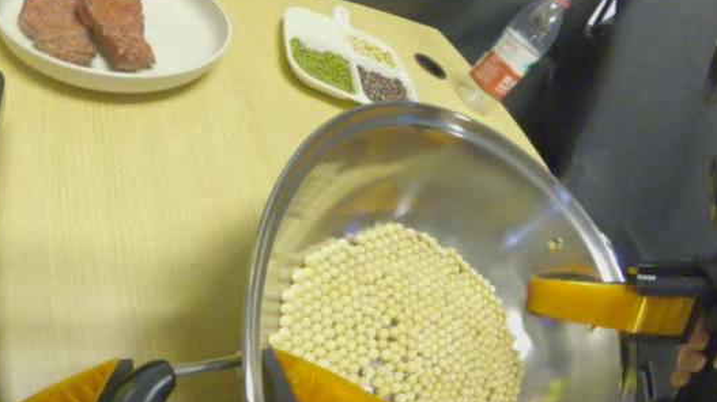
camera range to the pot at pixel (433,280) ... 27.9 cm.
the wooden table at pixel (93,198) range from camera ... 22.8 cm.
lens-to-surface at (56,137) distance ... 23.3 cm.
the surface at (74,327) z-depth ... 18.1 cm.
